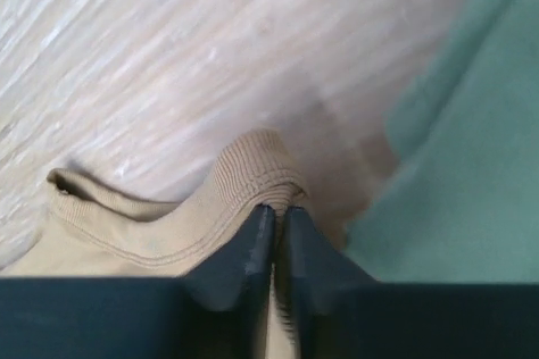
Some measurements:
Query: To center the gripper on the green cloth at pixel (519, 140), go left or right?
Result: Right
